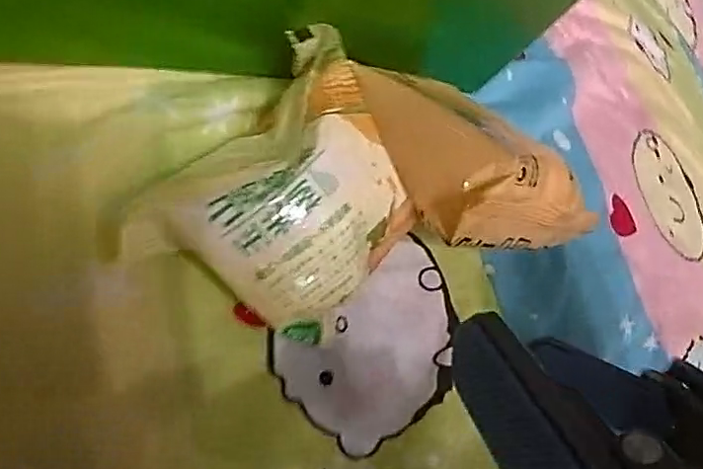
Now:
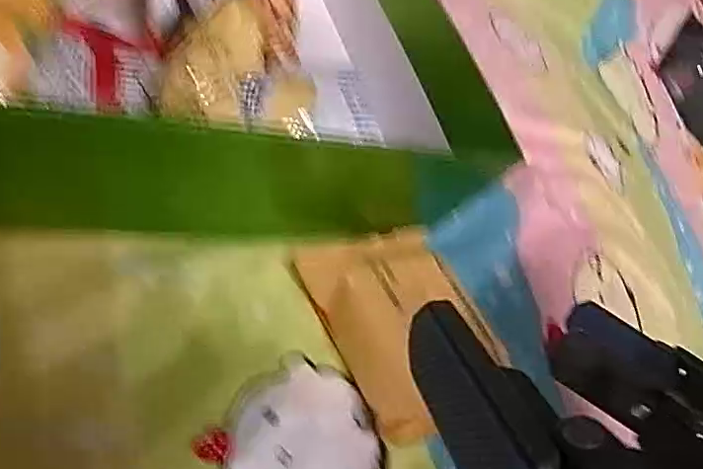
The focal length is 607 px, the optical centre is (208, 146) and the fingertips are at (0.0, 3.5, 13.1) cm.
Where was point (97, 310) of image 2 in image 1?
[110, 136]
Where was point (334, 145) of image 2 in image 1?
out of view
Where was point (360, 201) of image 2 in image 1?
[404, 39]
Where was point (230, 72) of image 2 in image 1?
out of view
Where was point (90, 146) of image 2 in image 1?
out of view
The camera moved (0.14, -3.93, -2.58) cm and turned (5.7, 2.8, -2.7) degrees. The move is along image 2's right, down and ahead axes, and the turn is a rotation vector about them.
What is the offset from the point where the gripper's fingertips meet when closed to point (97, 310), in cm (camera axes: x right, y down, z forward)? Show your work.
In image 1: (110, 136)
Lens distortion: small
Corrected for the turn = (110, 136) rotated by (-5.7, -2.8, 2.7) degrees = (78, 191)
Shift in y = 191 - 310 = -119 px
Pixels from centre = 191 - 146 = 45 px
Depth = (focal length × move down - pixels from centre × move ahead) / shift = (607 × (-3.93) - 45 × (-2.58)) / (-119) = (-2385.51 - (-116.1)) / (-119) = -2269.41 / (-119) = 19.1 cm
Right of the camera ≈ -3.6 cm
Down from the camera ≈ 5.4 cm
Offset = (right, down, depth) - fingertips = (-3.6, 5.4, 19.1) - (0.0, 3.5, 13.1) = (-3.6, 1.9, 6.0) cm
Is that point where the fingertips would close? no
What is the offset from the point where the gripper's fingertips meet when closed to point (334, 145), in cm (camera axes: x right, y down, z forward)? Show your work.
In image 1: out of view, so can't triangulate
Depth by eye ≈ 18.3 cm
Right of the camera = (x - centre x) × depth / focal length = (334 - 208) × 18.3 / 607 = 3.8 cm
Down from the camera = (y - centre y) × depth / focal length = (145 - 146) × 18.3 / 607 = 0.0 cm
Offset = (right, down, depth) - fingertips = (3.8, 0.0, 18.3) - (0.0, 3.5, 13.1) = (3.8, -3.5, 5.2) cm
Is that point where the fingertips would close? no
